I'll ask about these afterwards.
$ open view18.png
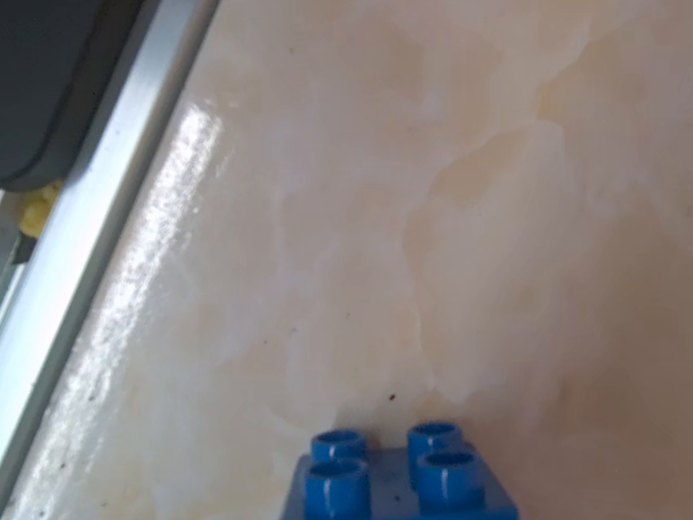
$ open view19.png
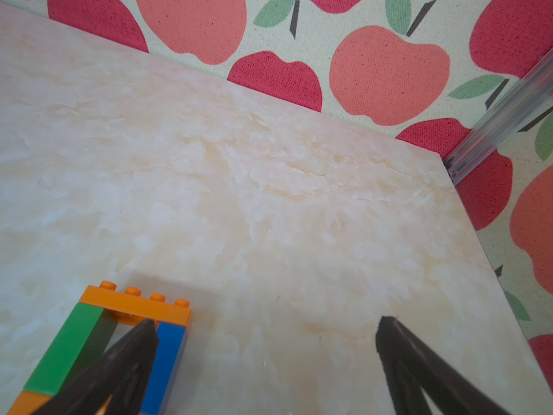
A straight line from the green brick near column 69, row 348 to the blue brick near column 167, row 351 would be 2 in long.
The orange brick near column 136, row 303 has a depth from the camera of 6 in.
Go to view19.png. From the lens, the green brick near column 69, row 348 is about 5 in away.
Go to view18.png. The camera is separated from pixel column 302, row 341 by 4 in.
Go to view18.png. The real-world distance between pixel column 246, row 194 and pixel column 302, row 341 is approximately 1 in.
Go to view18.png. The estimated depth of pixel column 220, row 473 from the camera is 4 in.
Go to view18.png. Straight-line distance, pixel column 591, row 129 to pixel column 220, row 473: 3 in.
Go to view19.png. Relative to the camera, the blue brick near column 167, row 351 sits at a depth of 5 in.
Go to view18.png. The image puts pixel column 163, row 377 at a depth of 4 in.
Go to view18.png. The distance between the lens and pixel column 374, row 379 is 4 in.
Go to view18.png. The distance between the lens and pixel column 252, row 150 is 4 in.
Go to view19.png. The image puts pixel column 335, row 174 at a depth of 13 in.
